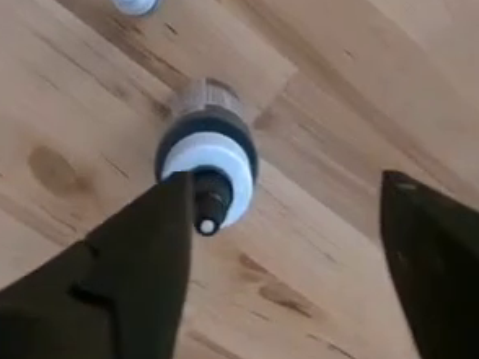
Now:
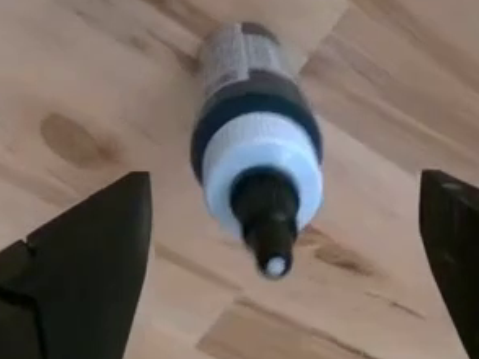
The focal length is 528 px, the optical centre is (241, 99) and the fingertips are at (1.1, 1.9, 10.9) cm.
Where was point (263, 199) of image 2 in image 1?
[206, 184]
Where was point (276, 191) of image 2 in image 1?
[215, 180]
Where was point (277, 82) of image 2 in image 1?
[228, 114]
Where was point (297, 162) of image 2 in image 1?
[237, 163]
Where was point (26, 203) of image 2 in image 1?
[9, 227]
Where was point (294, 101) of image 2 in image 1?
[239, 128]
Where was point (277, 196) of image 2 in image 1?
[216, 184]
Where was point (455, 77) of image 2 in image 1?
[382, 137]
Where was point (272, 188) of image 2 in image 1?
[213, 177]
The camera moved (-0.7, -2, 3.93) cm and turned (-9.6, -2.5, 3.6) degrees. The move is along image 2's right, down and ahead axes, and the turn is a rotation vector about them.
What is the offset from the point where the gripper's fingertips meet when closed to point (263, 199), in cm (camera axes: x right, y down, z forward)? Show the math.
Same point in image 1: (206, 184)
Lens distortion: small
With the camera's turn undone = (206, 184) rotated by (9.6, 2.5, -3.6) degrees = (232, 96)
Shift in y = 96 - 199 = -103 px
Pixels from centre = 96 - 99 = -3 px
Depth = (focal length * move down - pixels from centre * move ahead) / shift = (528 * (-2) - (-3) * 3.93) / (-103) = (-1056 - (-11.79)) / (-103) = -1044.21 / (-103) = 10.1 cm
Right of the camera = (x - centre x) * depth / focal length = (263 - 241) * 10.1 / 528 = 0.4 cm
Down from the camera = (y - centre y) * depth / focal length = (199 - 99) * 10.1 / 528 = 1.9 cm
Offset = (right, down, depth) - fingertips = (0.4, 1.9, 10.1) - (1.1, 1.9, 10.9) = (-0.7, 0.0, -0.8) cm
Between the fingers? yes
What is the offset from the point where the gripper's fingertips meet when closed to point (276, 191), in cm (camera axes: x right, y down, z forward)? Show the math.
Same point in image 1: (215, 180)
Lens distortion: small
With the camera's turn undone = (215, 180) rotated by (9.6, 2.5, -3.6) degrees = (241, 92)
Shift in y = 92 - 191 = -99 px
Pixels from centre = 92 - 99 = -7 px
Depth = (focal length * move down - pixels from centre * move ahead) / shift = (528 * (-2) - (-7) * 3.93) / (-99) = (-1056 - (-27.51)) / (-99) = -1028.49 / (-99) = 10.4 cm
Right of the camera = (x - centre x) * depth / focal length = (276 - 241) * 10.4 / 528 = 0.7 cm
Down from the camera = (y - centre y) * depth / focal length = (191 - 99) * 10.4 / 528 = 1.8 cm
Offset = (right, down, depth) - fingertips = (0.7, 1.8, 10.4) - (1.1, 1.9, 10.9) = (-0.4, -0.1, -0.5) cm
Between the fingers? yes
